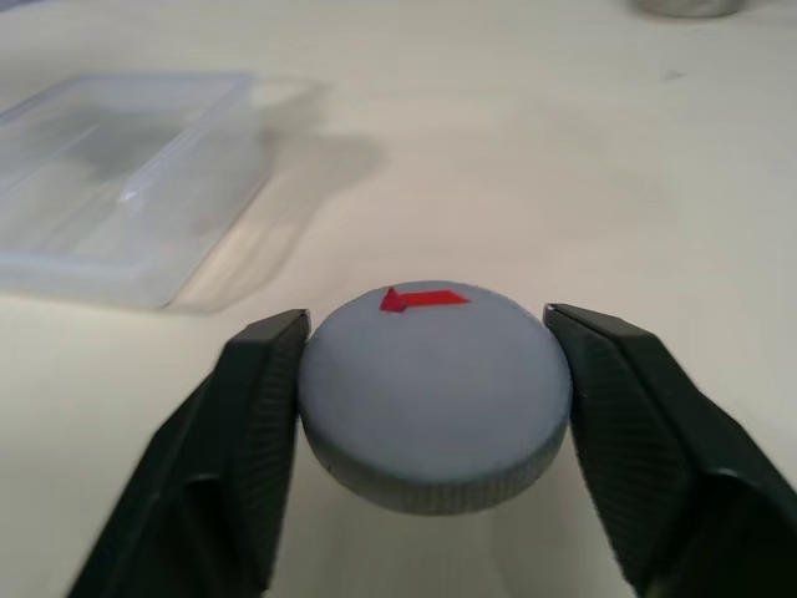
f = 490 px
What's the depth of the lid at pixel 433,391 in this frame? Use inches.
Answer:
It's about 3 in away.
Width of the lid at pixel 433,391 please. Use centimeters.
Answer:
That'd be about 5 cm.
